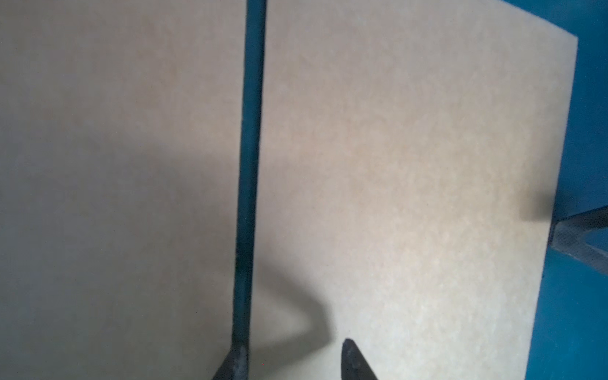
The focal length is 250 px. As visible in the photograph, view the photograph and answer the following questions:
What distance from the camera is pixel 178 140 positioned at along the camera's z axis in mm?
80

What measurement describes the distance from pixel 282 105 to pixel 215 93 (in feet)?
0.077

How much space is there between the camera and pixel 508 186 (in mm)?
132

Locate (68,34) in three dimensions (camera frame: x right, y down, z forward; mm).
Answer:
(-68, -42, 71)

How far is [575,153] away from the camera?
0.149 meters

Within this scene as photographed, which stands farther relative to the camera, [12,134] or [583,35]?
[583,35]

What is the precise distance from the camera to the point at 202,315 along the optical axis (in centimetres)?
8.2

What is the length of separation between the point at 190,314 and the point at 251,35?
0.093m

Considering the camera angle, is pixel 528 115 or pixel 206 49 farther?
pixel 528 115

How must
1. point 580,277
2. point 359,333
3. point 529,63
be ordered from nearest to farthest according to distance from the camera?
point 359,333 → point 529,63 → point 580,277

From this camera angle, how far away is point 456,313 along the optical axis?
0.403 feet

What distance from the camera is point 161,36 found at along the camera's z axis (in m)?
0.079

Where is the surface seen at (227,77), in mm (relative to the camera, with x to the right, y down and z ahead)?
(-27, -36, 85)

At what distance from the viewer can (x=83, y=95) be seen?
0.073m

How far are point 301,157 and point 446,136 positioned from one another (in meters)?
0.071

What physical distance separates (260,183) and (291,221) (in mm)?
18

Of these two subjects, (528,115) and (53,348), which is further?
(528,115)

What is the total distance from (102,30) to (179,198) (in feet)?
0.168

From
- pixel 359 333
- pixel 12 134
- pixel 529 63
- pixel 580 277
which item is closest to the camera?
pixel 12 134

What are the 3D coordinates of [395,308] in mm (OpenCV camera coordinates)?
(41, 50, 109)

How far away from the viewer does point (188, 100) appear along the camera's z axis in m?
0.081

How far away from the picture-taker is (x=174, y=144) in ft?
0.263

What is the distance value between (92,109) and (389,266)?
4.77 inches
